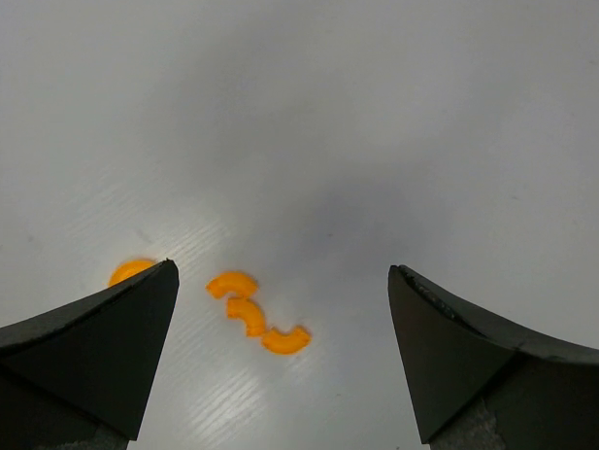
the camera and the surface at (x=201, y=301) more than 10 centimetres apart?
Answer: Yes
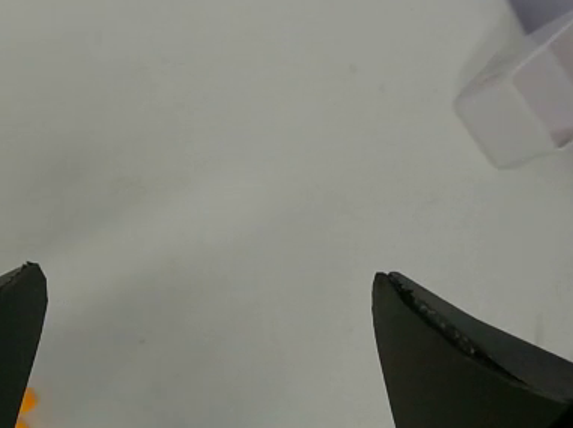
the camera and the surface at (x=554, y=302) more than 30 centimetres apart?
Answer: Yes
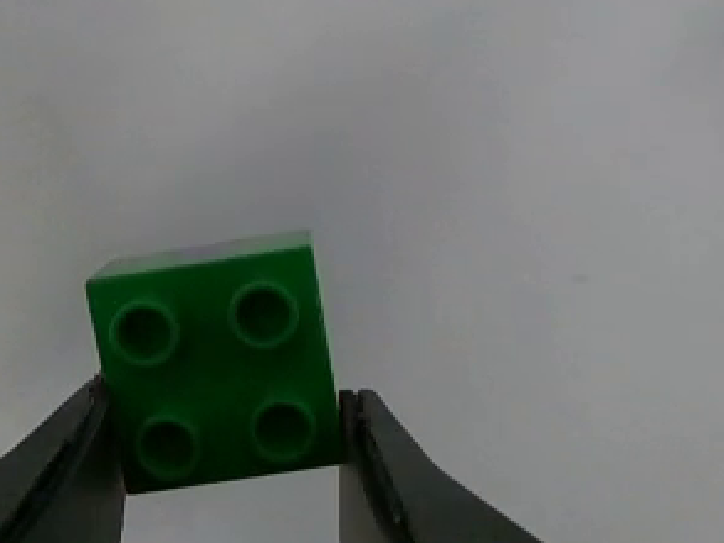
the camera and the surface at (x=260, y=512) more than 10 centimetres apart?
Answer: Yes
